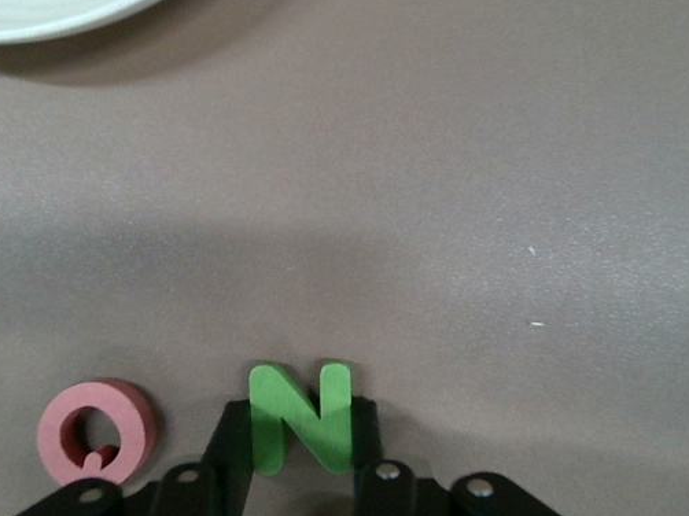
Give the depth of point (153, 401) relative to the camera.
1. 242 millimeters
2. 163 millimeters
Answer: 2. 163 millimeters
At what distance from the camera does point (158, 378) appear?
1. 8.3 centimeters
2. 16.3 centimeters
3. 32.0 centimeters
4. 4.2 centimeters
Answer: 2. 16.3 centimeters
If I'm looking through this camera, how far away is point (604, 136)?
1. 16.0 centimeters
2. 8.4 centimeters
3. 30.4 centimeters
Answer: 1. 16.0 centimeters
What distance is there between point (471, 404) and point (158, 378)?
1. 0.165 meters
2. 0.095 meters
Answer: 2. 0.095 meters
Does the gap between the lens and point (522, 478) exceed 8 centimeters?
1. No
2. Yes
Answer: 2. Yes
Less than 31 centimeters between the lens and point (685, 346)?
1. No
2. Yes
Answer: 2. Yes
